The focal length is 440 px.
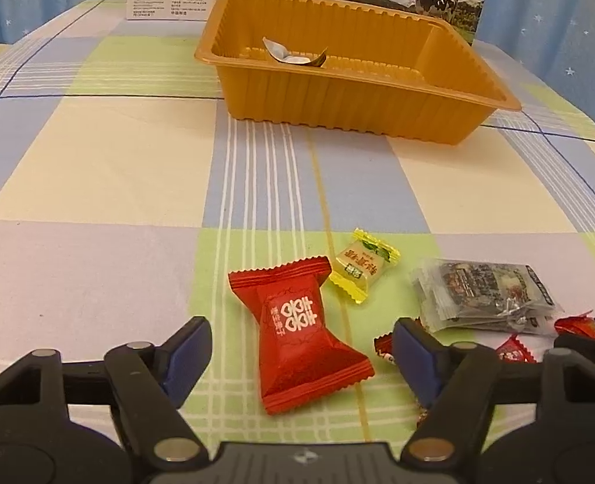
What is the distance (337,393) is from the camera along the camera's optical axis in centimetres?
18.9

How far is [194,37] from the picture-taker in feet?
1.64

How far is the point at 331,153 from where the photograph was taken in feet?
1.11

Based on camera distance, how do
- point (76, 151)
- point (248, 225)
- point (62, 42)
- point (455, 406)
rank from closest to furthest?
1. point (455, 406)
2. point (248, 225)
3. point (76, 151)
4. point (62, 42)

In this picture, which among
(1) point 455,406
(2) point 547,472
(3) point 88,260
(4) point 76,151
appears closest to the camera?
(2) point 547,472

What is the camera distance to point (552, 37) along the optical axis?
75.0cm

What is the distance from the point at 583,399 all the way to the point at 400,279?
172 millimetres

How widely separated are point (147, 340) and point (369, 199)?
0.589ft

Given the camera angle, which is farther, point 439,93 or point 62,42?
point 62,42

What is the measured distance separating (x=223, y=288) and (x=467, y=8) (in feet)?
2.05

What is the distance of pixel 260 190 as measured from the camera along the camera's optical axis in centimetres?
29.1

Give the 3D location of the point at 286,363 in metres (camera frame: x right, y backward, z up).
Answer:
(-0.005, -0.179, -0.051)

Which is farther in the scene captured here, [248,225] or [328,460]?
[248,225]

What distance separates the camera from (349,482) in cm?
5.5

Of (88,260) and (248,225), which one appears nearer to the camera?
(88,260)

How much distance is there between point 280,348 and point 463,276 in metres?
0.11

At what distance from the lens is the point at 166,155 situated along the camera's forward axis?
0.30m

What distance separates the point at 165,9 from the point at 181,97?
0.915 ft

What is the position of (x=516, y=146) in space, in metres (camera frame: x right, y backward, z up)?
(0.229, -0.408, 0.098)

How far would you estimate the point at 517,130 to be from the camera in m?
0.44

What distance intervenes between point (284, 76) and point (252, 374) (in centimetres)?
22.2

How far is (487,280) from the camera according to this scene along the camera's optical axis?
0.23 metres

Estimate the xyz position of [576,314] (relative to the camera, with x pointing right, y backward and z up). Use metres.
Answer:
(0.184, -0.243, -0.051)
